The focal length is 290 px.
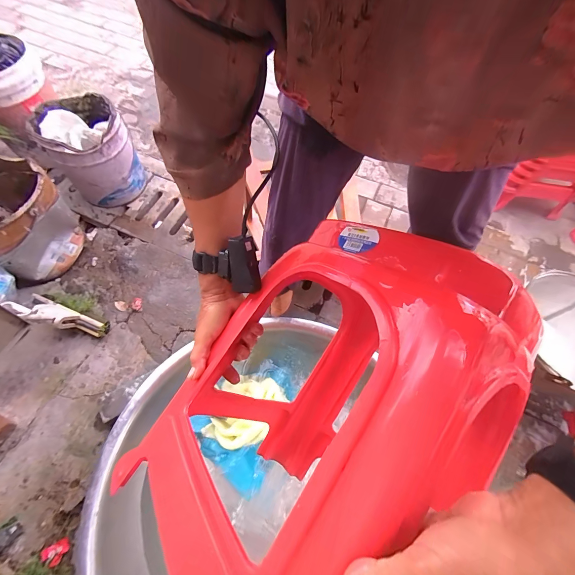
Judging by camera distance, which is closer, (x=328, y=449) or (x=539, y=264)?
(x=328, y=449)

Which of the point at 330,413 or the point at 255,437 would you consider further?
the point at 255,437

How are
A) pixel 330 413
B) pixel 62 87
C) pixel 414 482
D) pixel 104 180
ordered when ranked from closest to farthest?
pixel 414 482
pixel 330 413
pixel 104 180
pixel 62 87

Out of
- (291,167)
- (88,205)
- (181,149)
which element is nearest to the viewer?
(181,149)

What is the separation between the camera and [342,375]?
557mm

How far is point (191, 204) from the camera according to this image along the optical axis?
358 mm

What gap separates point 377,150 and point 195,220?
0.736 feet

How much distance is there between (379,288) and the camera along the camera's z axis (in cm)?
26.2

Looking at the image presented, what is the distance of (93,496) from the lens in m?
0.566

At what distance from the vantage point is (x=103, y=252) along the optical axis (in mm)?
1131

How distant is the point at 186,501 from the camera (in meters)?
0.275

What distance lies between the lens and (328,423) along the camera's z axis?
0.564 metres

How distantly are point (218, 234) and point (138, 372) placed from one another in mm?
724

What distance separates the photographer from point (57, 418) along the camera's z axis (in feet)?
2.697

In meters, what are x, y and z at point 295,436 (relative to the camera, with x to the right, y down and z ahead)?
(0.016, 0.296, 0.581)

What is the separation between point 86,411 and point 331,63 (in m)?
1.024

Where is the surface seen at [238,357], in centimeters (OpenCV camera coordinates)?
(-7.4, 10.5, 43.5)

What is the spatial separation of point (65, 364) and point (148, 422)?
0.439 m

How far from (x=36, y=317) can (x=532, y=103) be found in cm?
110.3

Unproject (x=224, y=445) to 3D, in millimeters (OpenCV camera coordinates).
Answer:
(-155, 391, 721)

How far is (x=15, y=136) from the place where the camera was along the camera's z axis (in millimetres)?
1065

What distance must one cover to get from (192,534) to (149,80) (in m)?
2.060

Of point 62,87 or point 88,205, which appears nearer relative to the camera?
point 88,205
